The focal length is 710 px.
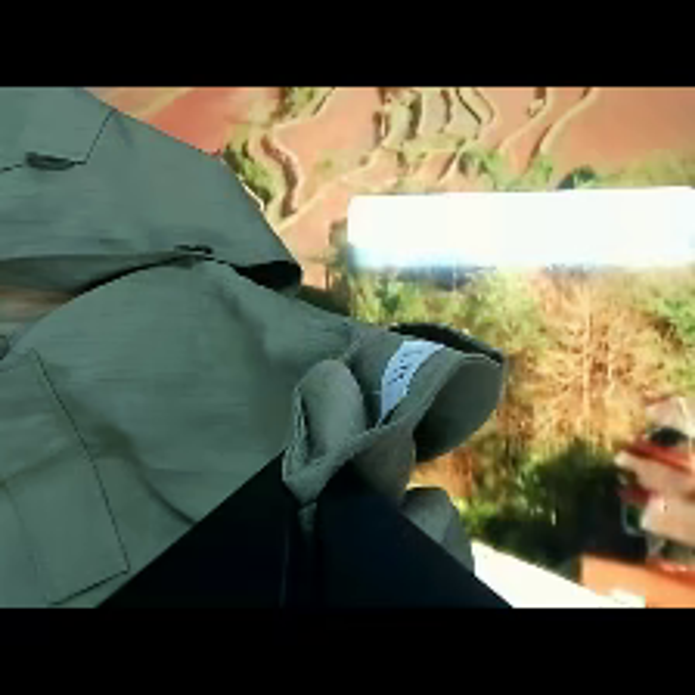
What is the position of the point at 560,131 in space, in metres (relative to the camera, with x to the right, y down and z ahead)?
(0.160, -0.158, 0.443)

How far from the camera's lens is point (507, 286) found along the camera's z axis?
42.4cm

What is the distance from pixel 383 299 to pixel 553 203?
0.117m

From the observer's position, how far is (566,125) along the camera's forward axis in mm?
443

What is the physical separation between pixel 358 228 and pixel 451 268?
0.214 ft

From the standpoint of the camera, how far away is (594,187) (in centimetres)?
42.9

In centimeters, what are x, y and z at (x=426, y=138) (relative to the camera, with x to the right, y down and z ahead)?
(8.0, -16.0, 45.9)

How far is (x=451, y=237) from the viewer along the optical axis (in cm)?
43.9

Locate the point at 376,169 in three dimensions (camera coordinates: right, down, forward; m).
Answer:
(0.048, -0.141, 0.461)

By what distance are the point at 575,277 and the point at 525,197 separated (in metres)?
0.060

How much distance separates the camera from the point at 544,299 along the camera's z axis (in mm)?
417

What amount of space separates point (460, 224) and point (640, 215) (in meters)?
0.103

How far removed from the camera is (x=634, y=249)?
1.358ft

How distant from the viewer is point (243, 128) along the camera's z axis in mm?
486

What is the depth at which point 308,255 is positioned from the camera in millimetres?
455

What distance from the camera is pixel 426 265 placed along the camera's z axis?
438mm

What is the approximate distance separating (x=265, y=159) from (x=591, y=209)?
0.686ft

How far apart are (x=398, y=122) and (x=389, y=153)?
0.023 m
